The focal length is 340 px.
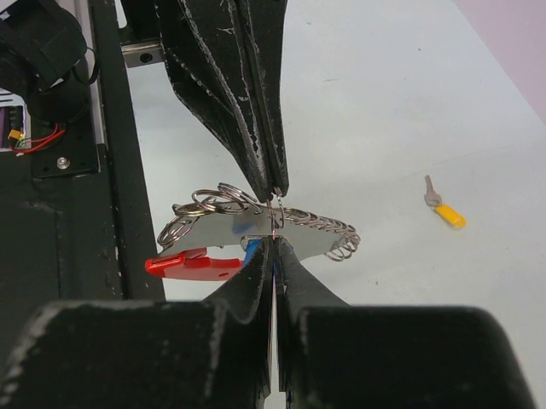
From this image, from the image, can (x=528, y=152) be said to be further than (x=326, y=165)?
Yes

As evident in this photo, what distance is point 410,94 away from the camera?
566 millimetres

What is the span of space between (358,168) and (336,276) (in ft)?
0.544

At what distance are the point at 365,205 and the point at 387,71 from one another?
0.277m

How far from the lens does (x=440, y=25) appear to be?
66.7 cm

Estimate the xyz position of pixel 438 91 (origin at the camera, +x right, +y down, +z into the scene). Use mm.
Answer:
(283, -202, 582)

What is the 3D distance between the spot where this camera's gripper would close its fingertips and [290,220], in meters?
0.017

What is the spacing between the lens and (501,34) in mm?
639

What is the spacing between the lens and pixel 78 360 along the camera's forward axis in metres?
0.031

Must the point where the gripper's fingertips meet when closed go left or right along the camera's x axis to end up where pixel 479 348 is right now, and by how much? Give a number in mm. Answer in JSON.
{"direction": "right", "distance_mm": 21}

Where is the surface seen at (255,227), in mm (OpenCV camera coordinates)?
(-10, 10, 159)

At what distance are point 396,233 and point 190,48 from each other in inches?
14.78

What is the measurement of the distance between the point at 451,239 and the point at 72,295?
472 mm

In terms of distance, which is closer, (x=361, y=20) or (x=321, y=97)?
(x=321, y=97)

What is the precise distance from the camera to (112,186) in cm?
40.5

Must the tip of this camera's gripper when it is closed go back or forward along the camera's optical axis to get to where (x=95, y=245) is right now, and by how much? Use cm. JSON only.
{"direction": "forward", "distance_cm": 22.0}

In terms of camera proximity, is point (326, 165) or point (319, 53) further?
point (319, 53)

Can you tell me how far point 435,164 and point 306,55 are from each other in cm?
27.6

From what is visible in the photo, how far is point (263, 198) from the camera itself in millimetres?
148

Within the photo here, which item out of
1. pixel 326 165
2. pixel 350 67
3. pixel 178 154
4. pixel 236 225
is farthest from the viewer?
pixel 350 67

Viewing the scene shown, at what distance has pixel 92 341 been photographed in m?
0.032

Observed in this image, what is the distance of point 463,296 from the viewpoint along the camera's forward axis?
0.425 meters

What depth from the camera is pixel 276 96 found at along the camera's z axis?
0.439ft

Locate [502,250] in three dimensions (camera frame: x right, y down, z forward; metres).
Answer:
(0.317, 0.062, 0.465)

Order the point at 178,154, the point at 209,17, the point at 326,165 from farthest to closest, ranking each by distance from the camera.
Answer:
the point at 326,165
the point at 178,154
the point at 209,17

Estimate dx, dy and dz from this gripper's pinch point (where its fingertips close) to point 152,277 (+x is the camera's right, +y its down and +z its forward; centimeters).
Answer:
(-13.8, 6.3, 22.2)

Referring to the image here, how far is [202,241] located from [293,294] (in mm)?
86
